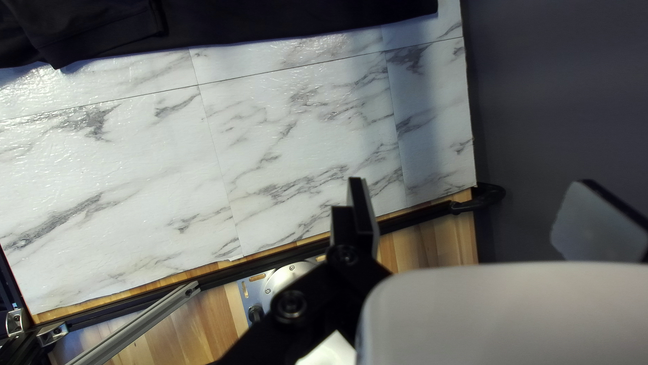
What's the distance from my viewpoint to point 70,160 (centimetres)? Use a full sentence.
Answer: In camera coordinates, point 70,160 has a depth of 48.9 cm.
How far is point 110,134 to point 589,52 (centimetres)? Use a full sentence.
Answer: Taking depth into account, point 110,134 and point 589,52 are 66.8 cm apart.
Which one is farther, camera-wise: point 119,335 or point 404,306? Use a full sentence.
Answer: In this photo, of point 119,335 and point 404,306, the more distant one is point 119,335.
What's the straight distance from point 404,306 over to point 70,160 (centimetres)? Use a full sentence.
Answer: The real-world distance between point 404,306 and point 70,160 is approximately 54.9 cm.
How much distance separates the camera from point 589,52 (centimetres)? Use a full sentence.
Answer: The camera is separated from point 589,52 by 48.5 cm.
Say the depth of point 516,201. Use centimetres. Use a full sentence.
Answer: Seen from the camera, point 516,201 lies at a depth of 65.8 cm.
